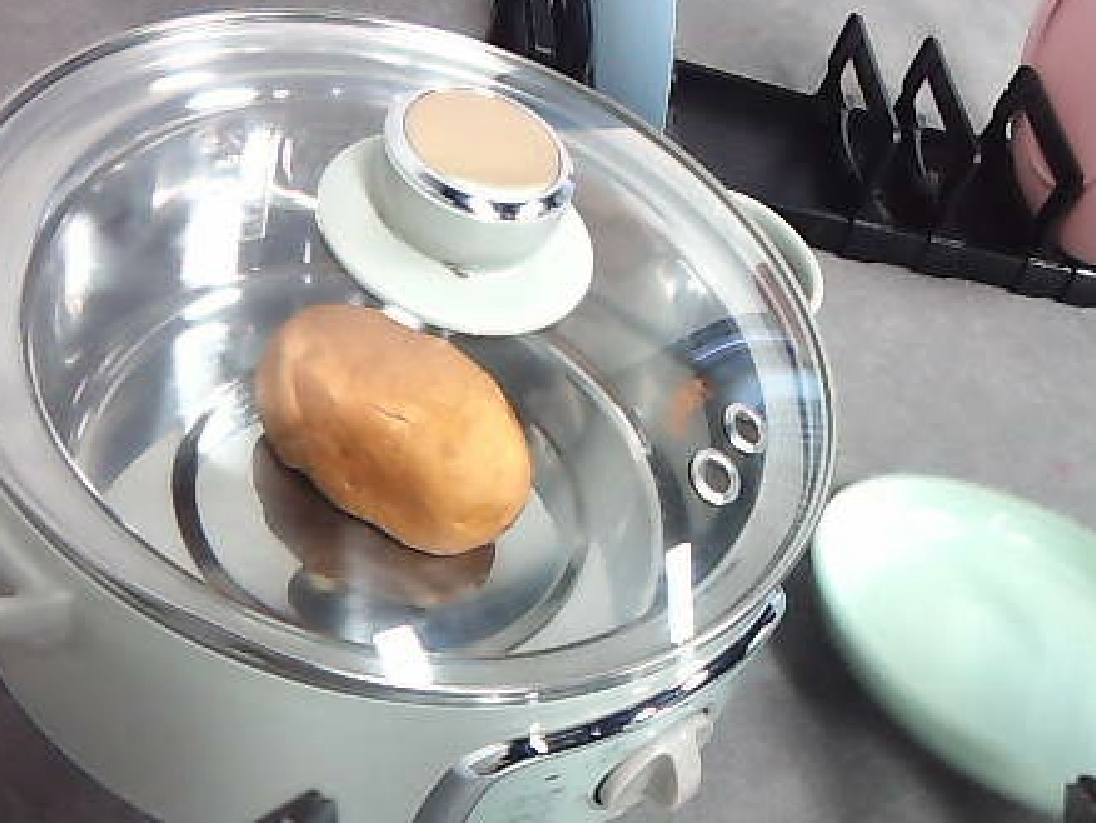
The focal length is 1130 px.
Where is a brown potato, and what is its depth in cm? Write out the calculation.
Pixel: (404, 431)
Edges: (266, 355), (527, 498)
Size in pixels = sqrt((527 - 266)^2 + (498 - 355)^2) = 298 px
Real size: about 8.9 cm
Distance from the camera = focal length * real size / size in pixels = 1130 * 8.9 / 298 = 33.7 cm
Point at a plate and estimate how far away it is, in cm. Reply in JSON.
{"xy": [1022, 644], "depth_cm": 53.2}
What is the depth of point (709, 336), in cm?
39.6
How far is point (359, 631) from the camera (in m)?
0.37
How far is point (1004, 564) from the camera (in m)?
0.56
